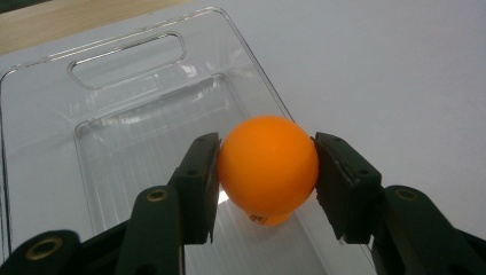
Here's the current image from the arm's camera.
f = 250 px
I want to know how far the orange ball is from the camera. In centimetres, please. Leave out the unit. 8.4
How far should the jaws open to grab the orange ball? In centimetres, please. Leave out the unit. 3.6
